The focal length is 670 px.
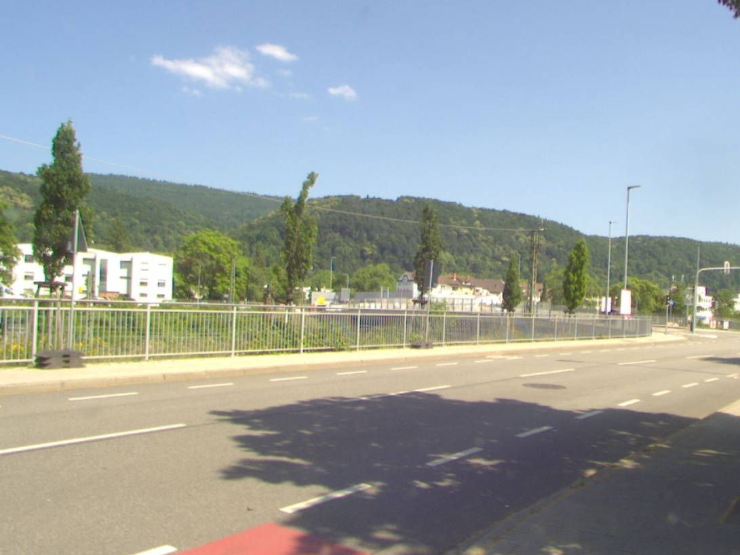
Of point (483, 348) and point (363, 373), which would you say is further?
point (483, 348)

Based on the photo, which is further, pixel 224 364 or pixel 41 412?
pixel 224 364

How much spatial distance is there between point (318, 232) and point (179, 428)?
14570 mm

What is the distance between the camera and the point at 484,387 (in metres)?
12.7

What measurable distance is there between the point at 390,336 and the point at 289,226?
6634 mm

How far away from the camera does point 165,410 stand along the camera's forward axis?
8.87 meters

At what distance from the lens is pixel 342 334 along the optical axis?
821 inches

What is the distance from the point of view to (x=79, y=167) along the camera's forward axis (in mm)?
15720

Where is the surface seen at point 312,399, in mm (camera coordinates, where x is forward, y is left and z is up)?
(10205, 866, -1801)

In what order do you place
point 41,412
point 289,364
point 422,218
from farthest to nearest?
1. point 422,218
2. point 289,364
3. point 41,412

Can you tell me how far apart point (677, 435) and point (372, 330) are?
48.7 feet

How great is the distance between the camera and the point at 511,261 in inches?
1253

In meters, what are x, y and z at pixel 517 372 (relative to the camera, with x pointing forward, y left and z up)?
(15.61, -3.54, -2.20)

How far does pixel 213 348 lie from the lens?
1703 cm

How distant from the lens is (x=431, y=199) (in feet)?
87.1

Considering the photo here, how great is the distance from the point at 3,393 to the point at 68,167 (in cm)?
672

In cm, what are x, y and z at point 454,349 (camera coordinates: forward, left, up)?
(2243, -292, -238)

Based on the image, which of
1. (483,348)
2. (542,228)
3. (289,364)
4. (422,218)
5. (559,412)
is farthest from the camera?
(542,228)

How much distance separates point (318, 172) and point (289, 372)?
851cm

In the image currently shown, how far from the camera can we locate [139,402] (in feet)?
31.7

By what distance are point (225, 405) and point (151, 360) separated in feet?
18.3

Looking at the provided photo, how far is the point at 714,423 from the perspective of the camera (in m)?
8.79

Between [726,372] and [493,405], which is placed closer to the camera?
[493,405]
